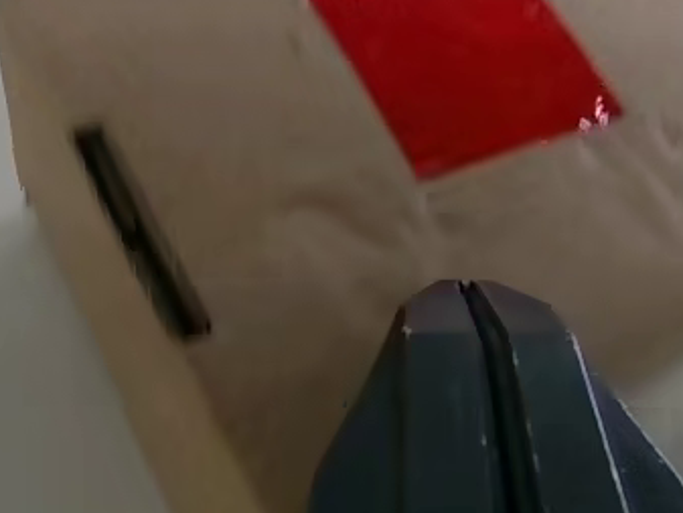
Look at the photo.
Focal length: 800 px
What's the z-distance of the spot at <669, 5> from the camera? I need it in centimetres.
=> 14.0 cm.
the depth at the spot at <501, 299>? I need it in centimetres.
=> 8.8 cm.
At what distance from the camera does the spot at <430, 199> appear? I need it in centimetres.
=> 10.7 cm.
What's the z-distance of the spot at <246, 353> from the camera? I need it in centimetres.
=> 9.4 cm.
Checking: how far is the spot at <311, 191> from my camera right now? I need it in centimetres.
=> 10.6 cm.
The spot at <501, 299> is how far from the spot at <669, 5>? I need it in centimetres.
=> 8.4 cm.
